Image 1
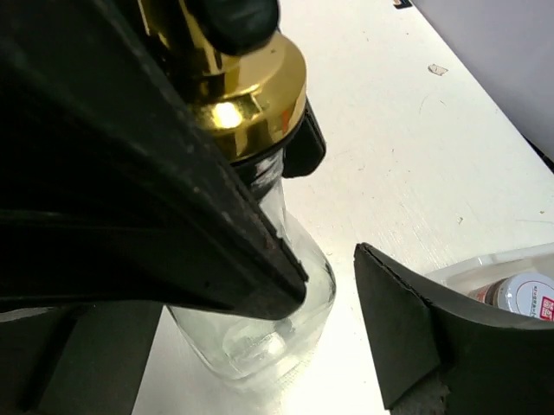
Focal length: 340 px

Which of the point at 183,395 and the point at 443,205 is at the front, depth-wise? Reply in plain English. Of the point at 183,395 and the point at 443,205, the lower depth value goes to the point at 183,395.
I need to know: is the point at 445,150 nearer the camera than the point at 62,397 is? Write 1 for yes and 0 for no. 0
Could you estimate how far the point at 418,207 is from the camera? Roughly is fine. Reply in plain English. The camera's distance to the point at 418,207 comes out to 43 cm.
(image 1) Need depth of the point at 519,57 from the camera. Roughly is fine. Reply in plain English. Seen from the camera, the point at 519,57 lies at a depth of 49 cm.
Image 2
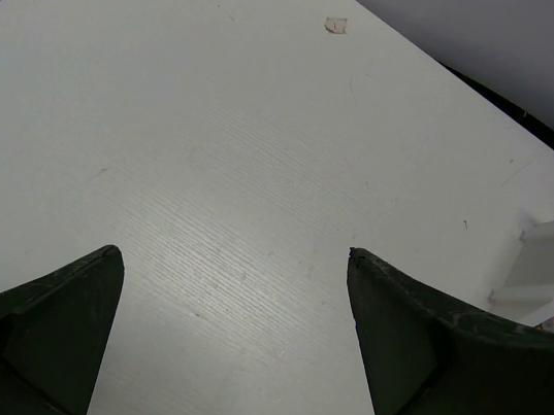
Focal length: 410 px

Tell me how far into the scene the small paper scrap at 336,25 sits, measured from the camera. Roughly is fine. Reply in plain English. Seen from the camera, the small paper scrap at 336,25 lies at a depth of 47 cm.
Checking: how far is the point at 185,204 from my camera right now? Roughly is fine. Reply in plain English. In this image, the depth of the point at 185,204 is roughly 36 cm.
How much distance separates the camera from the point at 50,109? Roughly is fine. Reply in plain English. In this image, the depth of the point at 50,109 is roughly 34 cm.
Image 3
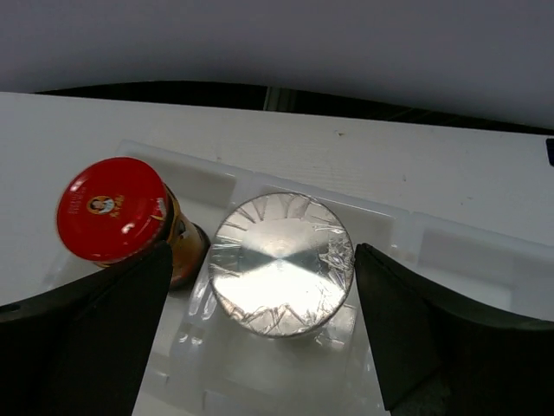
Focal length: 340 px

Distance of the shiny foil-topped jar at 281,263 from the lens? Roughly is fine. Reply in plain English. The camera is separated from the shiny foil-topped jar at 281,263 by 15 cm.
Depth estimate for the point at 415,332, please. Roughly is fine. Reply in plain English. The distance from the camera to the point at 415,332 is 9 cm.
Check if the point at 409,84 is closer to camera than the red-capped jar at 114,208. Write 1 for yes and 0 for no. 0
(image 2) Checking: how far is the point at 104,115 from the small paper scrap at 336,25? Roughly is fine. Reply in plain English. The small paper scrap at 336,25 lies at a distance from the point at 104,115 of about 28 cm.
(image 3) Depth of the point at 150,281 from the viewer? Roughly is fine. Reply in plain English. Along the camera's viewing axis, the point at 150,281 is 13 cm out.
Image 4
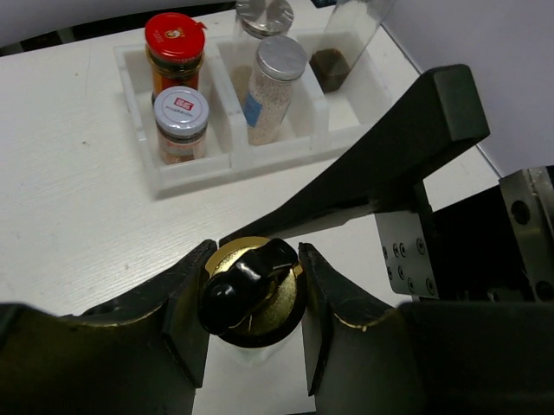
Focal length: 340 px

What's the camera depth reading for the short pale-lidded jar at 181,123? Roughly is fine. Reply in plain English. Relative to the camera, the short pale-lidded jar at 181,123 sits at a depth of 38 cm.
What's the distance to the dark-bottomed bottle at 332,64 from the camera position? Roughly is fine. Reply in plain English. The picture puts the dark-bottomed bottle at 332,64 at a depth of 52 cm.
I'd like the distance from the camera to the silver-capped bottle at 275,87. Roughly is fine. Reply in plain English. The range from the camera to the silver-capped bottle at 275,87 is 39 cm.
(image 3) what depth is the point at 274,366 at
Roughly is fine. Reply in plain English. The picture puts the point at 274,366 at a depth of 28 cm.
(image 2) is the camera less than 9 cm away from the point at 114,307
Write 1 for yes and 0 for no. 0
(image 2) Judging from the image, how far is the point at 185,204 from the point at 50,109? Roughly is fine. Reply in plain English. The direct distance between the point at 185,204 and the point at 50,109 works out to 14 cm.
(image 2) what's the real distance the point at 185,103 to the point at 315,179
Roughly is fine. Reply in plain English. A string stretched from the point at 185,103 to the point at 315,179 would measure 15 cm.
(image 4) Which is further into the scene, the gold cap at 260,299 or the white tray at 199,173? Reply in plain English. From the camera's viewpoint, the farther of the gold cap at 260,299 and the white tray at 199,173 is the white tray.
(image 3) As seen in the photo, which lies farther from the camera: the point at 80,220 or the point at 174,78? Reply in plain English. Of the point at 80,220 and the point at 174,78, the one with the larger depth is the point at 174,78.
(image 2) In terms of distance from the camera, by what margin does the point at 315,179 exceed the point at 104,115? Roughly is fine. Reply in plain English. The offset in depth of the point at 315,179 relative to the point at 104,115 is 6 cm.
